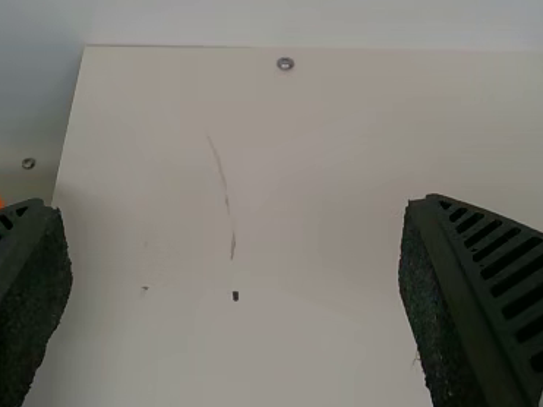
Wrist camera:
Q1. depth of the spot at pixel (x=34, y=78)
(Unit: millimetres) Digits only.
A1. 503

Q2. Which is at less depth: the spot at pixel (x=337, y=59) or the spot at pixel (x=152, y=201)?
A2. spot at pixel (x=152, y=201)

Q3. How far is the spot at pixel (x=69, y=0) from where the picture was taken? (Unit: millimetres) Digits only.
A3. 432

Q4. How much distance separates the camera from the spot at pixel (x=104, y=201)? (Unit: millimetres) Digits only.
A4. 399

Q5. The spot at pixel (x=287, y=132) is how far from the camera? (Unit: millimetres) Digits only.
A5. 437

